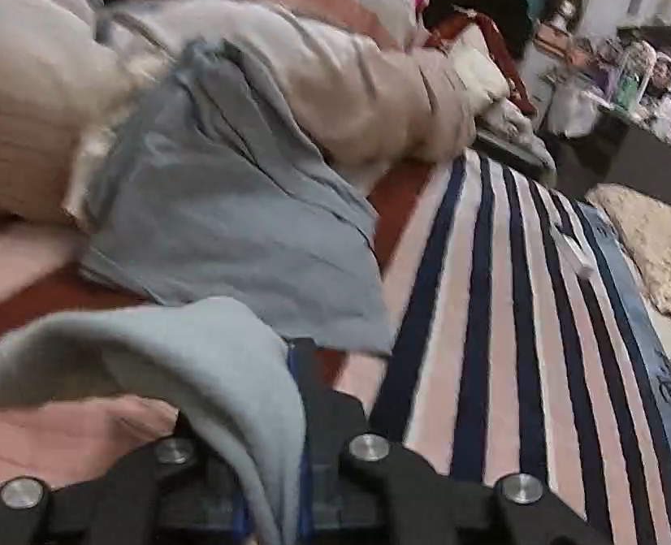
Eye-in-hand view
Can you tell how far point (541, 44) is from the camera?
about 101.0 inches
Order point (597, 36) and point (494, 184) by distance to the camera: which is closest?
point (494, 184)
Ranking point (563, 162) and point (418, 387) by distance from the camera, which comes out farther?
point (563, 162)
